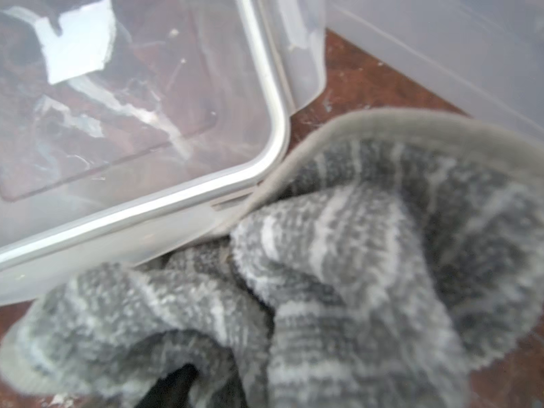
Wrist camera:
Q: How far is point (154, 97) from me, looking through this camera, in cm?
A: 10.6 centimeters
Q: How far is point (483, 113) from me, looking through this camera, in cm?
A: 11.0 centimeters
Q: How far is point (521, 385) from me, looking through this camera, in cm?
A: 11.2 centimeters
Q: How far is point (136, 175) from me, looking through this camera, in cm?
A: 10.6 centimeters
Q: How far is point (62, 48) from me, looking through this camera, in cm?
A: 10.5 centimeters
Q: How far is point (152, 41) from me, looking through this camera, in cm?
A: 10.6 centimeters
